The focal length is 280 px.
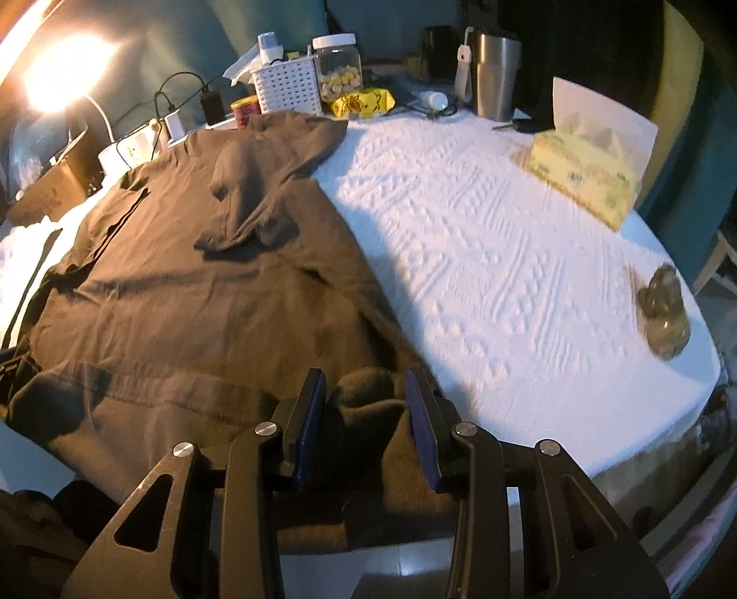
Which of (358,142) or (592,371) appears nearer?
(592,371)

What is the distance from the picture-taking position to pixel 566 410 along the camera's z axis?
0.12 meters

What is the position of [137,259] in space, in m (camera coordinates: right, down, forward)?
(-0.226, -0.043, 0.218)

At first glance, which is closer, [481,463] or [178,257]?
[481,463]

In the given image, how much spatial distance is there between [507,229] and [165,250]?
0.30 meters

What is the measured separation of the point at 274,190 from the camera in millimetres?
227

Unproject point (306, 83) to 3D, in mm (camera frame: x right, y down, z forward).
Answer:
(-85, -330, 331)

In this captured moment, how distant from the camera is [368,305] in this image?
154mm

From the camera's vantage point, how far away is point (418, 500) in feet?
0.31

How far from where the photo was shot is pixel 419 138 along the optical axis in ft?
1.01

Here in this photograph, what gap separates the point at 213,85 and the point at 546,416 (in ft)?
2.10

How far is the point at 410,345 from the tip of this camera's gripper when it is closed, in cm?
3.1

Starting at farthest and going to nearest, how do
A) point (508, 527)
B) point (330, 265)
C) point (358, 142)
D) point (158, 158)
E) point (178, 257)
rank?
1. point (158, 158)
2. point (358, 142)
3. point (178, 257)
4. point (330, 265)
5. point (508, 527)

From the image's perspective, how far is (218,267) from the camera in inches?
7.64

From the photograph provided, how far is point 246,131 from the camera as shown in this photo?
33.4 centimetres

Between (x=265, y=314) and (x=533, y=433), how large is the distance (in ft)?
0.54

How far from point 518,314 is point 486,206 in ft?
0.36

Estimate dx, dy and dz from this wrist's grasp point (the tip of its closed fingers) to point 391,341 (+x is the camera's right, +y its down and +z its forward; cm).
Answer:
(1.4, -1.6, 1.7)

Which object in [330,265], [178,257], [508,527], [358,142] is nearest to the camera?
[508,527]

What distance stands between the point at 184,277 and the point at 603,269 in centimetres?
33.5

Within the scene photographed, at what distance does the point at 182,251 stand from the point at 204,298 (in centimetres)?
7.2

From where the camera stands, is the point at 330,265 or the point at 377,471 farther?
the point at 330,265

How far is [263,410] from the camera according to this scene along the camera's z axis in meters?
0.12

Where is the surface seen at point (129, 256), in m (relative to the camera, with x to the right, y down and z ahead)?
(-0.247, -0.048, 0.225)

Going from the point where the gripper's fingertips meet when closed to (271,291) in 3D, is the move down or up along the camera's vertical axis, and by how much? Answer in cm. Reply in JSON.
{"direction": "up", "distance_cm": 4.3}

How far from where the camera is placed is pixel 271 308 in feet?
0.56

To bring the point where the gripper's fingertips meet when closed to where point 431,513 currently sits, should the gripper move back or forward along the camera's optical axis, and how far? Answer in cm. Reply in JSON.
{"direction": "back", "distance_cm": 3.9}
